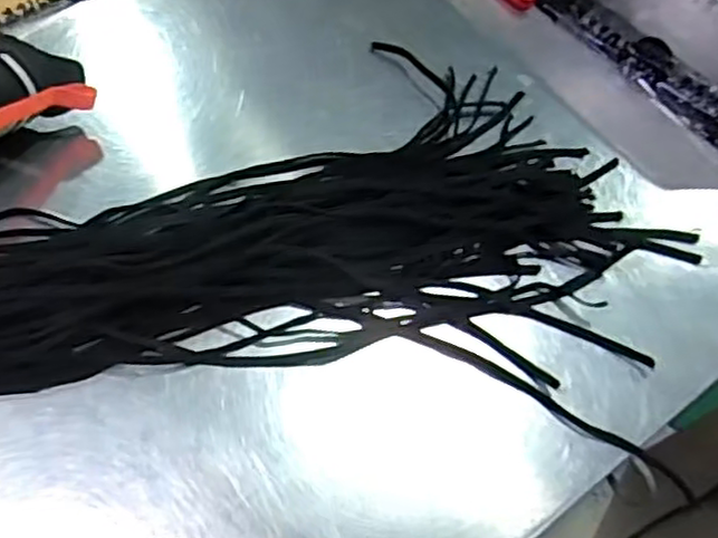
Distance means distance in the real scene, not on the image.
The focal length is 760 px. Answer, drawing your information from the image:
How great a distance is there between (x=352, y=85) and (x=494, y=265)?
0.599ft

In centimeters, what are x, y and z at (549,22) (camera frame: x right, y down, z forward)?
(15.5, -20.7, 65.6)

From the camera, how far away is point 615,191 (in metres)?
0.58

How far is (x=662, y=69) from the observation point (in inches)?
24.75

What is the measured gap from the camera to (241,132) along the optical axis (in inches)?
21.04

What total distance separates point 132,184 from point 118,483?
196 mm

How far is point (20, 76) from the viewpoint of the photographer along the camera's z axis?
442mm

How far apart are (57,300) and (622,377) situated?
346 millimetres

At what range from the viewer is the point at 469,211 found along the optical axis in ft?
1.69

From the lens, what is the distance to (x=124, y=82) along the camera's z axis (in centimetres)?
53.4

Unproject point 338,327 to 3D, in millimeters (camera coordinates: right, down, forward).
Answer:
(-15, 35, 468)

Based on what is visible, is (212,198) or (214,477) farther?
(212,198)

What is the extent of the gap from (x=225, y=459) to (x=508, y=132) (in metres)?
0.32

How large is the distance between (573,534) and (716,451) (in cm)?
25.6

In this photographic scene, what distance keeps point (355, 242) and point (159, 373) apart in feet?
0.48

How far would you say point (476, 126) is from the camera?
0.57 metres

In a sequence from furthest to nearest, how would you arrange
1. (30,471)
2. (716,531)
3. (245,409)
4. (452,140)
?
(716,531)
(452,140)
(245,409)
(30,471)

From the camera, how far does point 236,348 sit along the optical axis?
449 millimetres

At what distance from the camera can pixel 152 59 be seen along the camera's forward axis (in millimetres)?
554

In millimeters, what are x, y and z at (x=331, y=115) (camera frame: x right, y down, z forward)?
(-23, -114, 560)

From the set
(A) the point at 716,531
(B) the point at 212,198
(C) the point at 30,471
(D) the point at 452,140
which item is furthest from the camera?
(A) the point at 716,531

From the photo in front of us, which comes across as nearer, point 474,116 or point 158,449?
point 158,449
